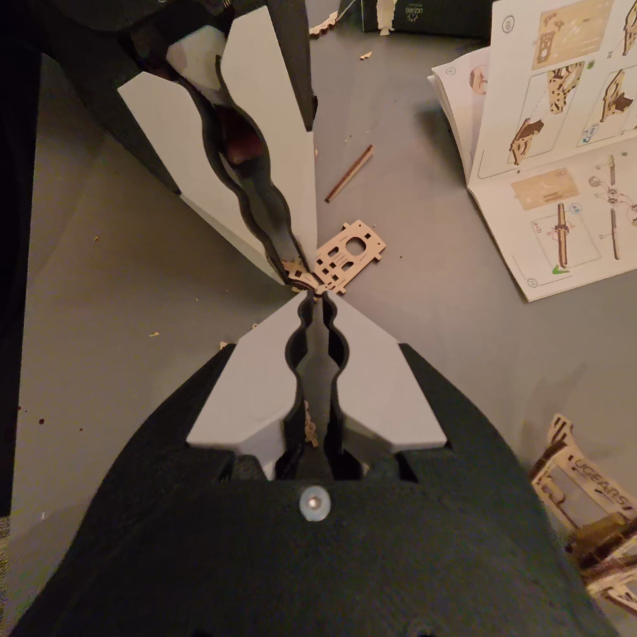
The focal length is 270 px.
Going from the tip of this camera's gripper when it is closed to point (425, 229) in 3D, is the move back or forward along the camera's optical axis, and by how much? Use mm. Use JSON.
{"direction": "forward", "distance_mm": 29}

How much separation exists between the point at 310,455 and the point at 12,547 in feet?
0.52

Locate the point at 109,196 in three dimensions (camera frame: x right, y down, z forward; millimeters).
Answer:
(-147, -86, 188)

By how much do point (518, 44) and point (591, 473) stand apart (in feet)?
0.71

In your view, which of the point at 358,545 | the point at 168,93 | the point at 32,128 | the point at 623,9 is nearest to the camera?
the point at 358,545

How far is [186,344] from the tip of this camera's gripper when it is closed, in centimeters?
8.7

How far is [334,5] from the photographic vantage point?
23.3 cm

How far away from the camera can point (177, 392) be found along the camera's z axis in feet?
0.25

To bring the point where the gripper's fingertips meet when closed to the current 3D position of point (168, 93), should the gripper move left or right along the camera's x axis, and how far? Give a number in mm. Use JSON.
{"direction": "left", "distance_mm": 60}

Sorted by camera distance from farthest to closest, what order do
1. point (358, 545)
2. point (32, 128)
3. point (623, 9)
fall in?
1. point (32, 128)
2. point (623, 9)
3. point (358, 545)

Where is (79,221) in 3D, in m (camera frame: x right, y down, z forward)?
(-0.164, -0.067, 0.183)

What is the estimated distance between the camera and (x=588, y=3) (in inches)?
5.43

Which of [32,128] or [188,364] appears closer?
[188,364]

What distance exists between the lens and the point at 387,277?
0.569 ft

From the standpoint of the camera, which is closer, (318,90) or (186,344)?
(186,344)

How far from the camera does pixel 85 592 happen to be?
4.0 centimetres

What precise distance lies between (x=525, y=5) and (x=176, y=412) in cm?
24.0

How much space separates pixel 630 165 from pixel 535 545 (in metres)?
0.27

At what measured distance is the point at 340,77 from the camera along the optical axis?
0.701 feet

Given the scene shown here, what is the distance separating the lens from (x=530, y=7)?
0.14 metres

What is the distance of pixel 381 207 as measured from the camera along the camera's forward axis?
0.19 metres

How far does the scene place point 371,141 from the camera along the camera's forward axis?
0.20 metres

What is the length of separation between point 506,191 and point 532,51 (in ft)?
0.23

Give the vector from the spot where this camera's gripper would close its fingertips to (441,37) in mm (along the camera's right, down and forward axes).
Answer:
(102, -220, 71)

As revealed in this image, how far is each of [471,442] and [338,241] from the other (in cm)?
14.0

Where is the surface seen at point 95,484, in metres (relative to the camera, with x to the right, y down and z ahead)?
(-0.120, 0.090, 0.144)

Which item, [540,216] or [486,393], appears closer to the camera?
[486,393]
